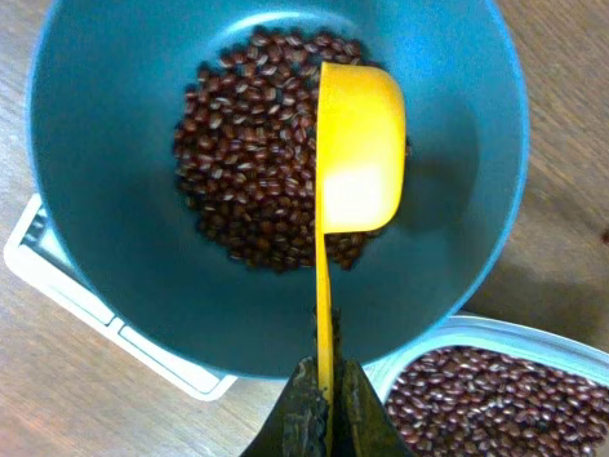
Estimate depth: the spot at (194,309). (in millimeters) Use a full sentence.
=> The distance between the lens and the spot at (194,309) is 185 mm.
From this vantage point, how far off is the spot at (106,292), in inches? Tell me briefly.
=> The spot at (106,292) sits 6.4 in from the camera.
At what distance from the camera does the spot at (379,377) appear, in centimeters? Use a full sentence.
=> In camera coordinates, the spot at (379,377) has a depth of 19.2 cm.
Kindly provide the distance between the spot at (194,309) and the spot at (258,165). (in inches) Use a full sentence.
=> In the real scene, the spot at (194,309) and the spot at (258,165) are separated by 2.8 in, point to point.
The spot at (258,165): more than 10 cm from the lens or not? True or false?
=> true
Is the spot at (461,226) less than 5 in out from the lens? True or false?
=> false
